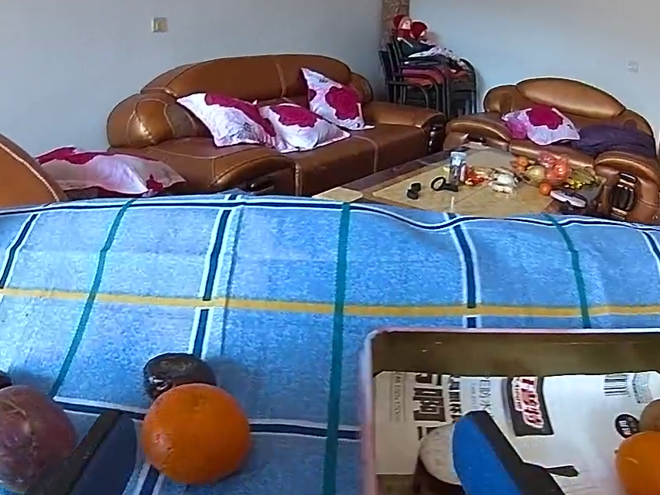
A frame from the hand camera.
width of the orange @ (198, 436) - 5 cm
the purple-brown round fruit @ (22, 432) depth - 16 cm
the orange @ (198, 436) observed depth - 18 cm
